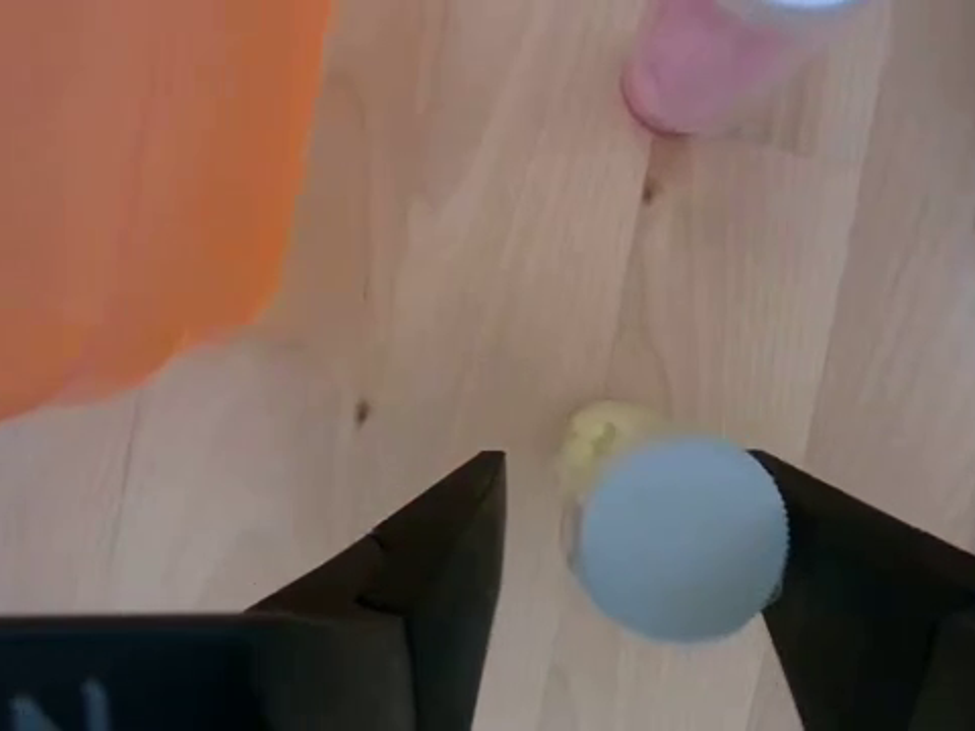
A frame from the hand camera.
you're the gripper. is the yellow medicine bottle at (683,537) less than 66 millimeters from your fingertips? Yes
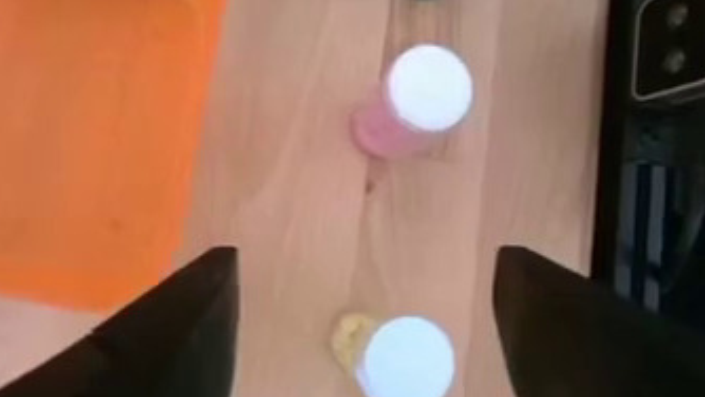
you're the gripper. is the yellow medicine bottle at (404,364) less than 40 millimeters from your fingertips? No
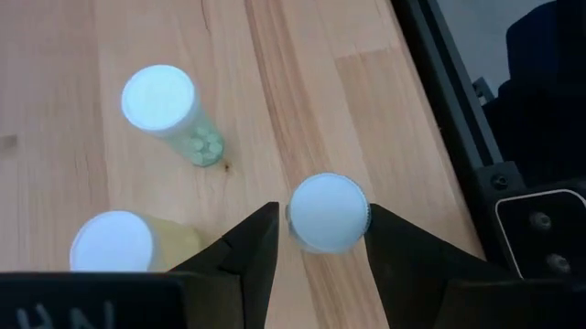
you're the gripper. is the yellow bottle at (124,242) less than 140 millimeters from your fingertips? Yes
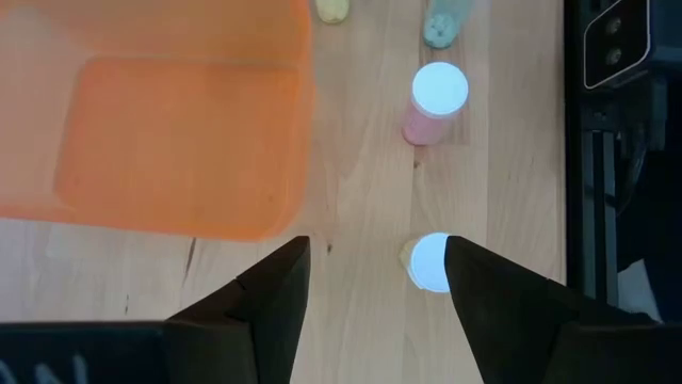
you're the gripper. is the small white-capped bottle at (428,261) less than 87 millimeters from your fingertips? Yes
